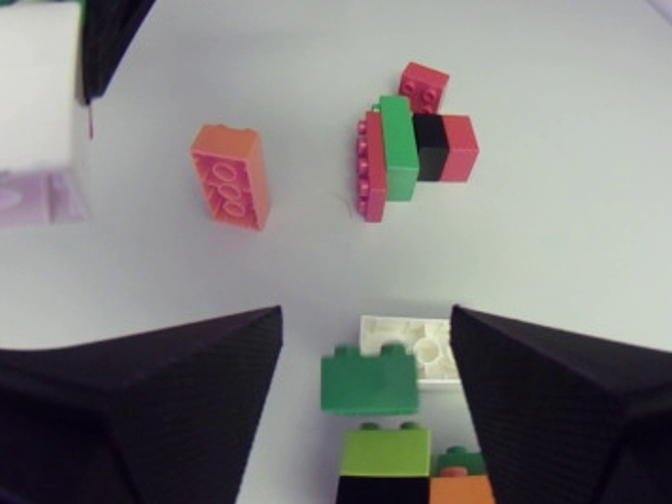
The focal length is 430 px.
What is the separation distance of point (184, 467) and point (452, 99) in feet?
1.028

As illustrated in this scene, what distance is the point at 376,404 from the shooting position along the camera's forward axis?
0.149 metres

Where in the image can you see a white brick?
[408, 346]

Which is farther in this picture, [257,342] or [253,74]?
[253,74]

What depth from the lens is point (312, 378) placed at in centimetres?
20.7

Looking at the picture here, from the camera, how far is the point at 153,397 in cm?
6.3

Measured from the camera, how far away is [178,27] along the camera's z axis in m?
0.360

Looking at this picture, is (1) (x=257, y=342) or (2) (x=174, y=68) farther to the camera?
(2) (x=174, y=68)

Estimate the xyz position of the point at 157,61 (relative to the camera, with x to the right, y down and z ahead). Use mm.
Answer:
(-163, -164, 331)

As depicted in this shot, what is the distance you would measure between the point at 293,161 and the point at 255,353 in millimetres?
188

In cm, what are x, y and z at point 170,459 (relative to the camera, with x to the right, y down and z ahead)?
(-3.0, 3.8, 6.8)

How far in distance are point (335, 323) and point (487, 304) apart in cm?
8.5

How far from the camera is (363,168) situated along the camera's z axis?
241 millimetres

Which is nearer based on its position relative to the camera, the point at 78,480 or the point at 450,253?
the point at 78,480

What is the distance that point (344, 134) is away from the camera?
0.289 metres

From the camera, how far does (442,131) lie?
0.824ft

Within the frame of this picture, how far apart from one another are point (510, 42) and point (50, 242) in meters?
0.435

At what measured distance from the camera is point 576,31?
39.3 centimetres
